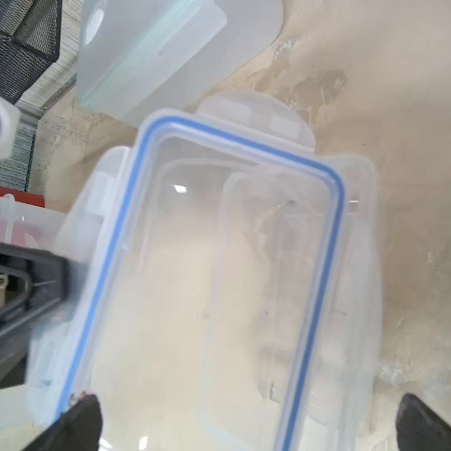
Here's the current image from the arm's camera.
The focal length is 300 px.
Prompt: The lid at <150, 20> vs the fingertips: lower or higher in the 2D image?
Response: higher

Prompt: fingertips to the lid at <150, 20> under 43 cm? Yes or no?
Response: yes

